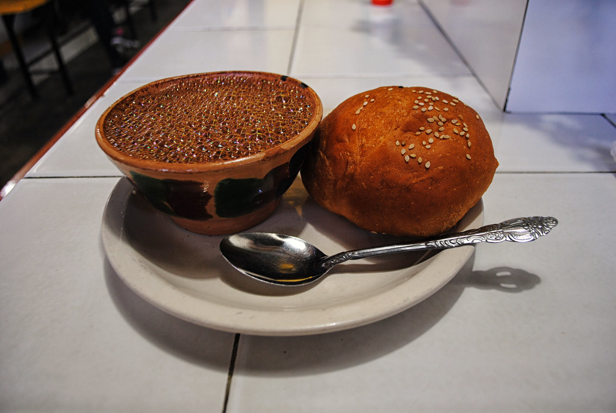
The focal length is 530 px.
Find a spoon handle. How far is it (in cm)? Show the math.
Position in the image: (462, 239)
Endpoints: (324, 263), (557, 222)
Size in the image = sqrt((557 - 324)**2 + (263 - 222)**2) = 237 px
Real size ~ 11.7 cm
Distance = focal length * real size / size in the image = 530 * 11.7 / 237 = 26.2 cm
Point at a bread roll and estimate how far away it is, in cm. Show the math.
Position in the image: (401, 160)
Endpoints: (304, 164), (495, 158)
Size in the image = sqrt((495 - 304)**2 + (164 - 158)**2) = 191 px
Real size ~ 9.9 cm
Distance = focal length * real size / size in the image = 530 * 9.9 / 191 = 27.5 cm
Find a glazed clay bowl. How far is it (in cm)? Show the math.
Position in the image: (212, 145)
Endpoints: (106, 153), (312, 136)
Size in the image = sqrt((312 - 106)**2 + (153 - 136)**2) = 207 px
Real size ~ 10.7 cm
Distance = focal length * real size / size in the image = 530 * 10.7 / 207 = 27.4 cm
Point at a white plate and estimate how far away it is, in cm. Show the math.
Position in the image: (253, 301)
Endpoints: (108, 258), (444, 283)
Size in the image = sqrt((444 - 108)**2 + (283 - 258)**2) = 337 px
Real size ~ 16.7 cm
Distance = focal length * real size / size in the image = 530 * 16.7 / 337 = 26.3 cm
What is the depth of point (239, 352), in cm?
24.4
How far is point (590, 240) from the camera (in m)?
0.304
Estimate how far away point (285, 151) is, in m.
0.260
